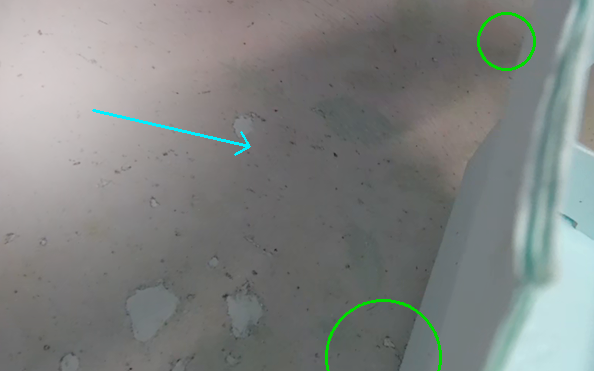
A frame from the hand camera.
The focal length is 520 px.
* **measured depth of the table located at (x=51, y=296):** 203 mm.
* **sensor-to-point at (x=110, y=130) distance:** 251 mm.
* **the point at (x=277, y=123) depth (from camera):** 277 mm.
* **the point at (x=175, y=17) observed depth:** 302 mm.
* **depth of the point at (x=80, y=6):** 289 mm.
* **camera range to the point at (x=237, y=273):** 224 mm.
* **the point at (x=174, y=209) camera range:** 235 mm.
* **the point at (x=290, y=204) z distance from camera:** 250 mm.
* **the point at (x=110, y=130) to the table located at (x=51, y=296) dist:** 77 mm.
